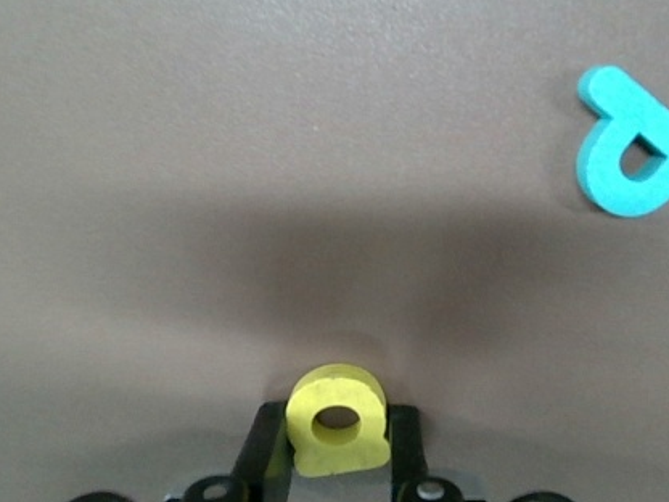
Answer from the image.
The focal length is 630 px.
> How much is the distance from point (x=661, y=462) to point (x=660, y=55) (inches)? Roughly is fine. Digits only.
4
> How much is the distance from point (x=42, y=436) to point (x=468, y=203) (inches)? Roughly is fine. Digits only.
5
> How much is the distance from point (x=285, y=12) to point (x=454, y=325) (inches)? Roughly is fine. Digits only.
3
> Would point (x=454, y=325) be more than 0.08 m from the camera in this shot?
Yes
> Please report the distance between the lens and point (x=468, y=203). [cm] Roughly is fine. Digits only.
14
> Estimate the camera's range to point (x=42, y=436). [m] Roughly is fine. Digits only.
0.17
